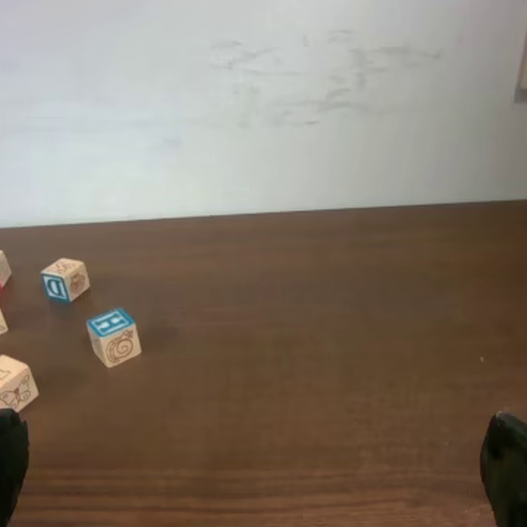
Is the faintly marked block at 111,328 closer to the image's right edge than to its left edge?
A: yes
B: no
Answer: B
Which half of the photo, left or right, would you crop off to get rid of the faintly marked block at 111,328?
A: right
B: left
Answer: B
